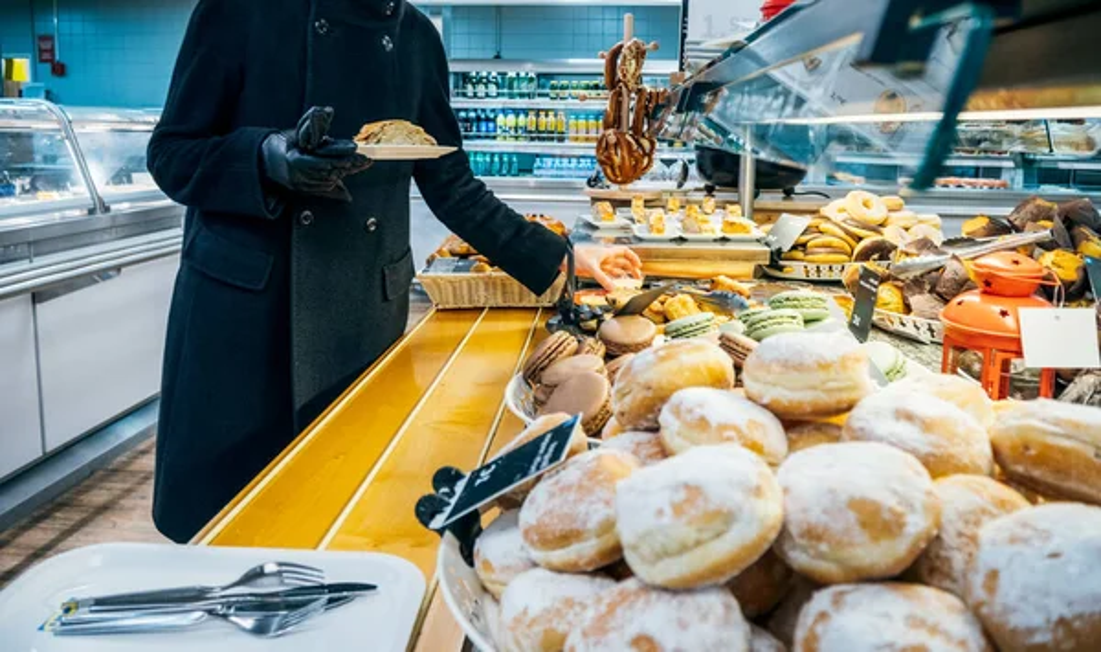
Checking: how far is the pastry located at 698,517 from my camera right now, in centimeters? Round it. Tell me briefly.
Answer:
About 63 cm.
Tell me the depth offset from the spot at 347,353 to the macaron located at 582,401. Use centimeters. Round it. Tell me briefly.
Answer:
About -47 cm.
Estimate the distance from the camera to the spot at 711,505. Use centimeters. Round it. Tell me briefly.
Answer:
63 cm or so.
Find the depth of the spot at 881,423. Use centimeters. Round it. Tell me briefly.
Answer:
Maybe 69 cm.
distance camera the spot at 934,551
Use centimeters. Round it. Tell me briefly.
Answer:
64 cm from the camera.
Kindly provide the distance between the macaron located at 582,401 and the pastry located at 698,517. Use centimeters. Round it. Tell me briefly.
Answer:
My estimate is 35 cm.
